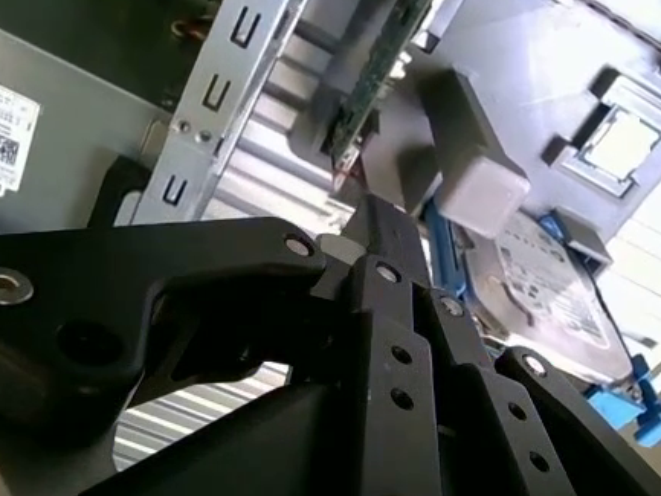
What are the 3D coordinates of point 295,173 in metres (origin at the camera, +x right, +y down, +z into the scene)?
(-0.022, -0.047, 0.384)

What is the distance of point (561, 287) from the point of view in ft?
1.036

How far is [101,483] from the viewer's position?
61 millimetres

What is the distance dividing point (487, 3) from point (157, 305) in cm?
29.0

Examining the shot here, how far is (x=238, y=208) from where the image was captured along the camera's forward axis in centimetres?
40.1

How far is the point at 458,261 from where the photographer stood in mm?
285

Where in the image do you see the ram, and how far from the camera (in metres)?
[397, 55], 0.264 metres

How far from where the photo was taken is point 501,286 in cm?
28.4

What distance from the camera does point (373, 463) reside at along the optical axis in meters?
0.068

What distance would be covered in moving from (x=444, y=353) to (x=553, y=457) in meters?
0.028

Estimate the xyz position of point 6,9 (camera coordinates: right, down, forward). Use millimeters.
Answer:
(-109, -80, 207)

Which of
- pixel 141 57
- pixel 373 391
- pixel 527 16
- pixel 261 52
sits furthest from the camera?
pixel 527 16

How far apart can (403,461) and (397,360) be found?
0.021 m

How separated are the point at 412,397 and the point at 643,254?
0.378 meters

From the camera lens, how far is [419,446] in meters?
0.074

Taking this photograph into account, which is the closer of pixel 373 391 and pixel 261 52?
pixel 373 391

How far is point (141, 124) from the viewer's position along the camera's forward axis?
20.8 cm

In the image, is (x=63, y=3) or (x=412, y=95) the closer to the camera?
(x=63, y=3)
